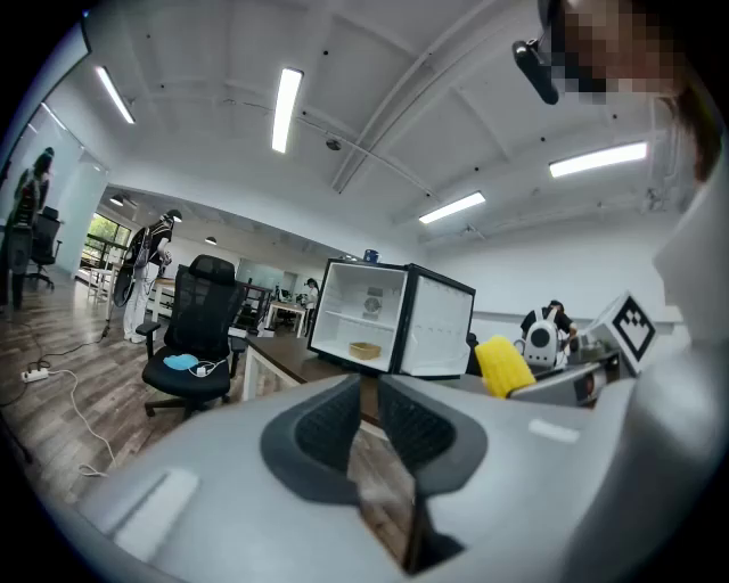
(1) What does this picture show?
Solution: A fisheye view of an office-like workspace from just behind a gripper, with a black office chair, a small open fridge-like cabinet on a table, a yellow cloth-like item and people in the background.
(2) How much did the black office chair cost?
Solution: Can't tell from the photo.
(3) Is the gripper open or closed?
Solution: The gripper is slightly open, with a narrow gap between its fingers.
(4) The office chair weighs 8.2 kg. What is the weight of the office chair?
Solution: The office chair weighs 8.2 kg.
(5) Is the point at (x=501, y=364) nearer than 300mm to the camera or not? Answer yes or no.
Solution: yes
